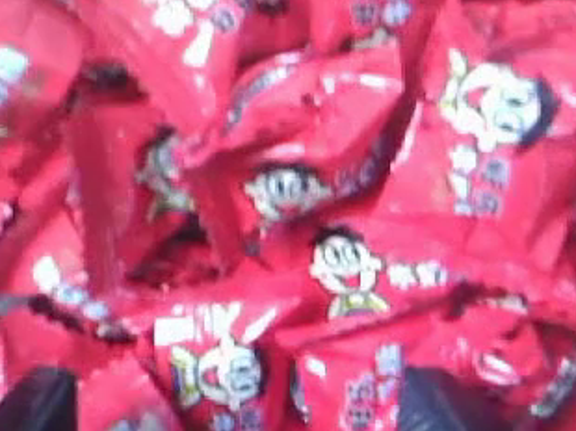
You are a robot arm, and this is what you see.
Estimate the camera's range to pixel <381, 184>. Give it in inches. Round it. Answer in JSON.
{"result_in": 5}

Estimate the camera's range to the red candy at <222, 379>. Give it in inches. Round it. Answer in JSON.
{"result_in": 5}

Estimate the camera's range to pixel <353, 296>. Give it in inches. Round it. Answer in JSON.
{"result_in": 5}

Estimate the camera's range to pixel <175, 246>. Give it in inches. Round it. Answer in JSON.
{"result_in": 5}

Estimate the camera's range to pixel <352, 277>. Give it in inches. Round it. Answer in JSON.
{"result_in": 6}

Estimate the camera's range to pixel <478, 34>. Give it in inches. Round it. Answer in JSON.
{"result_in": 5}

